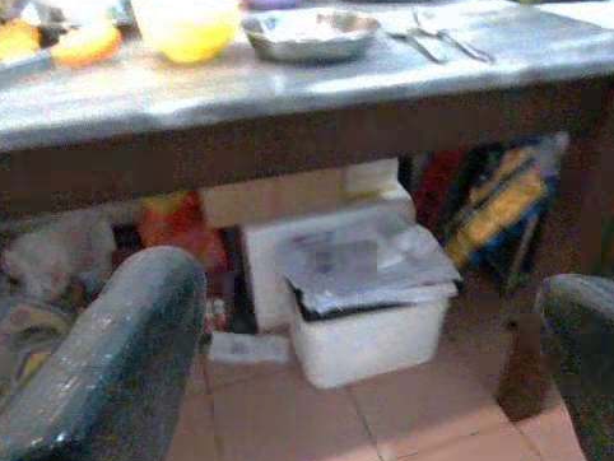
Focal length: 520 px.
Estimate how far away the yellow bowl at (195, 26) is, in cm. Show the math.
Actual span ≈ 9.7 cm
Edge pixels: (139, 26), (237, 26)
Apparent span = 237 - 139 = 98 px
Distance = focal length · actual span / apparent span = 520 · 9.7 / 98 = 51.5 cm
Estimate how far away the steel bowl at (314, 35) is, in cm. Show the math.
Actual span ≈ 12.8 cm
Edge pixels: (247, 35), (375, 35)
Apparent span = 375 - 247 = 128 px
Distance = focal length · actual span / apparent span = 520 · 12.8 / 128 = 52.0 cm
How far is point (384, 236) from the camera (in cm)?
107.6
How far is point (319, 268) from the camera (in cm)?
99.6
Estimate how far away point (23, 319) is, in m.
0.930
